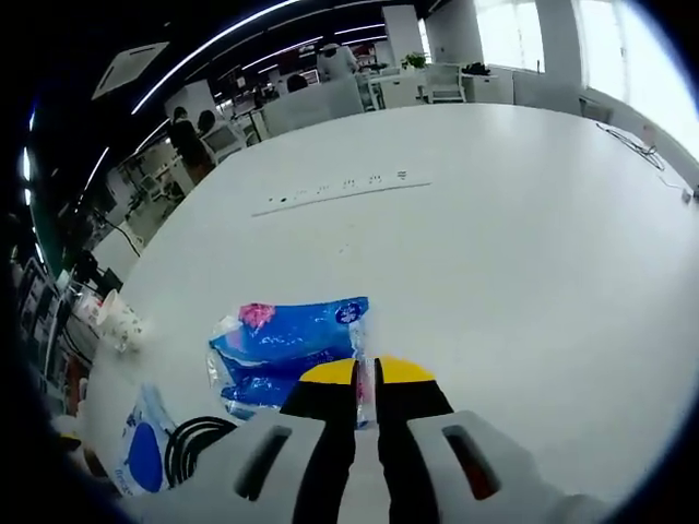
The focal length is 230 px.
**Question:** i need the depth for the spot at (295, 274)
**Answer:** 27.5 centimeters

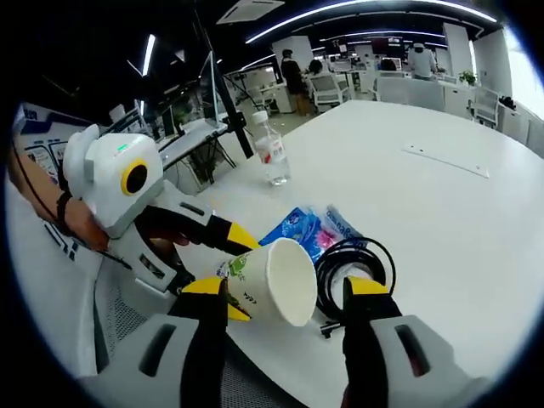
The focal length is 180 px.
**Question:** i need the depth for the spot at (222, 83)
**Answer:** 51.6 centimeters

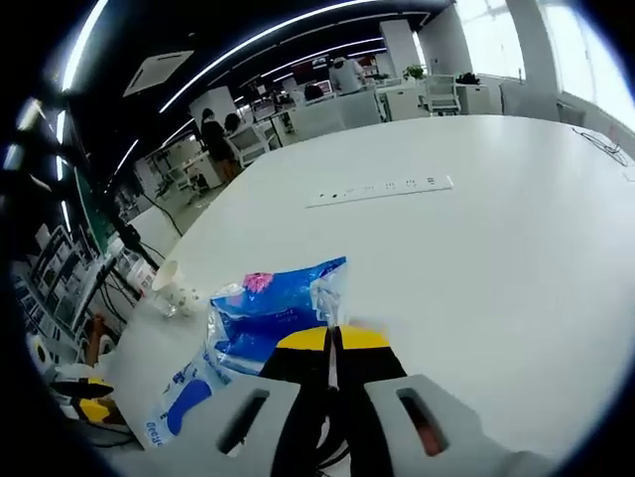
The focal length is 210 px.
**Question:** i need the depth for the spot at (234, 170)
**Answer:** 327.8 centimeters

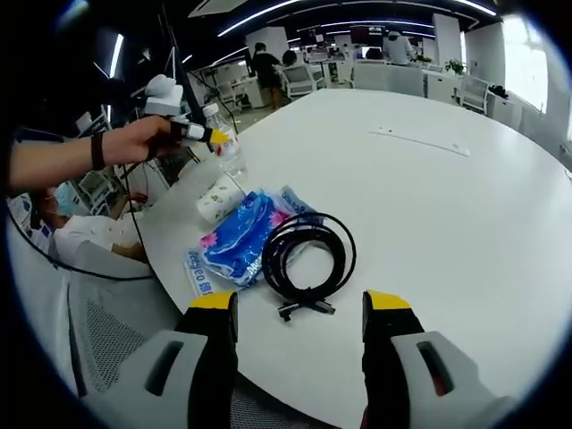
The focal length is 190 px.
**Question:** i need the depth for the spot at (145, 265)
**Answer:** 27.7 centimeters

